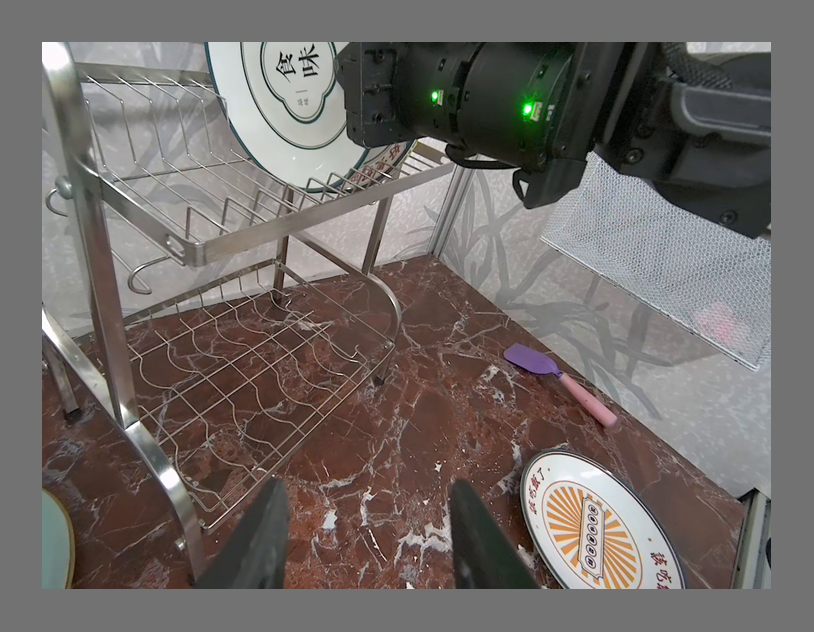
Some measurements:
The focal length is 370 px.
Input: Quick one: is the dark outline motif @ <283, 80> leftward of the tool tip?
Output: Yes.
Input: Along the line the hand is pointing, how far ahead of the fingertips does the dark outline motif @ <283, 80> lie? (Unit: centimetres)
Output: 33.8
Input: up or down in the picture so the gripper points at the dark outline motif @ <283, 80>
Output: up
